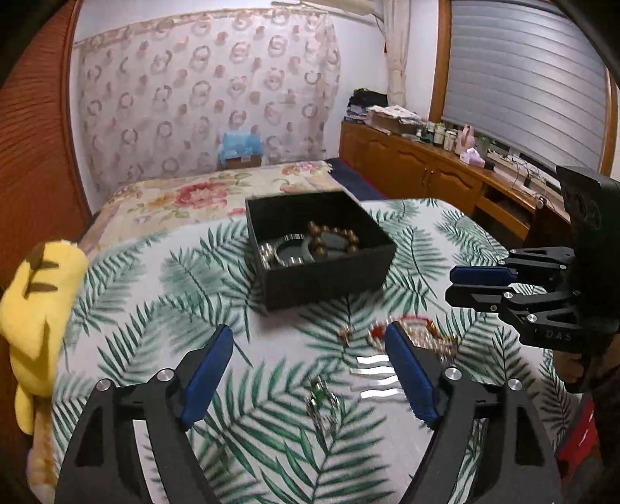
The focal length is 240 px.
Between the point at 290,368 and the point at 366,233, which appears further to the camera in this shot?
the point at 366,233

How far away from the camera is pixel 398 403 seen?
15.4 centimetres

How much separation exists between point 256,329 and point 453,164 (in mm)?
1458

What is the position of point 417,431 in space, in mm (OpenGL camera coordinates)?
(82, -128, -135)

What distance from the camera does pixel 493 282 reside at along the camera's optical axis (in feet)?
0.476

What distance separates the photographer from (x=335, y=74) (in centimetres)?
165.2

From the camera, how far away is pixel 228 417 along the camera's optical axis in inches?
5.47

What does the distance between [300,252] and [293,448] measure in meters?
0.211

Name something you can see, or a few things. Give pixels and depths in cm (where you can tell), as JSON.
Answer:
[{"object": "brown bead bracelet", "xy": [333, 242]}, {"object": "black box", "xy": [329, 279], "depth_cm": 21.1}]

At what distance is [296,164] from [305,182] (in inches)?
10.72

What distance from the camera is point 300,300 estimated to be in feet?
0.715

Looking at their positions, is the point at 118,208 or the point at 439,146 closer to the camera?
the point at 118,208

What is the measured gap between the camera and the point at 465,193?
112.5cm

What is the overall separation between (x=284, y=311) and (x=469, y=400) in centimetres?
18.1

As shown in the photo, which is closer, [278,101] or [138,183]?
[138,183]

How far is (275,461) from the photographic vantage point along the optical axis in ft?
0.387

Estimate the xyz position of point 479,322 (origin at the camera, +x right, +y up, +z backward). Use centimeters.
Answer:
(19.2, -6.7, -21.6)

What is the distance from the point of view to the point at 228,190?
1.075 meters
